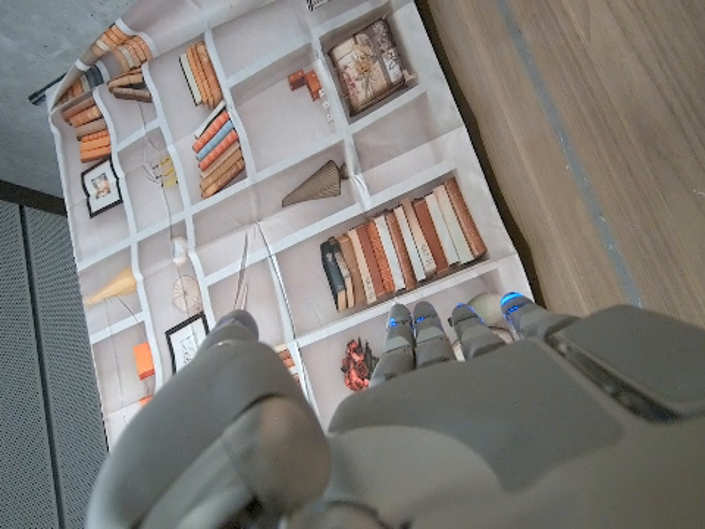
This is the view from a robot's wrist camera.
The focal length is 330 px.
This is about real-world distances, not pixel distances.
The estimated distance from point x=448, y=166 to point x=55, y=193 is 170 cm.
Measured from the camera, point x=40, y=441 is 107 cm away.
In camera coordinates, point x=448, y=166 has a depth of 54 cm.
